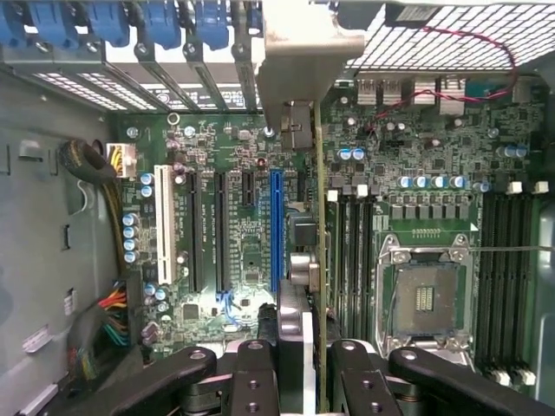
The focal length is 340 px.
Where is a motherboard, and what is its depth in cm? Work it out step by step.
Location: (421, 178)
Opposite edges: (124, 222), (532, 229)
Apparent size = √((532 − 124)² + (229 − 222)²) = 408 px
Real size ≈ 30.9 cm
Depth = focal length × real size ÷ apparent size = 340 × 30.9 ÷ 408 = 25.8 cm
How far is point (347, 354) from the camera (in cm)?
10.2
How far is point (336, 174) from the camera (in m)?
0.257
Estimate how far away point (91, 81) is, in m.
0.168
